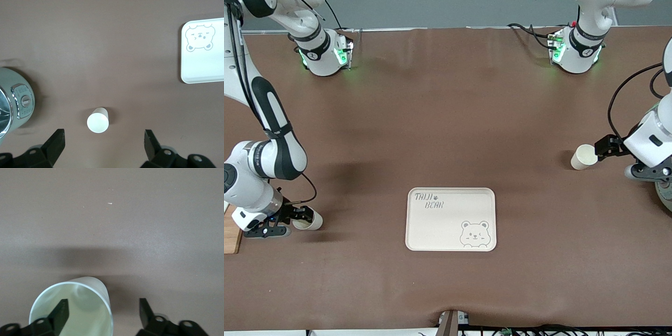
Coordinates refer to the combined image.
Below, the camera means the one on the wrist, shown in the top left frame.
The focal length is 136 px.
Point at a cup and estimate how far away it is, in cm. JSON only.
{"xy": [97, 120], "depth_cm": 47.2}
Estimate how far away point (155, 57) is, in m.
0.50
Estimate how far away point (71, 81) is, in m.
0.54
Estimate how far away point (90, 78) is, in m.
0.53
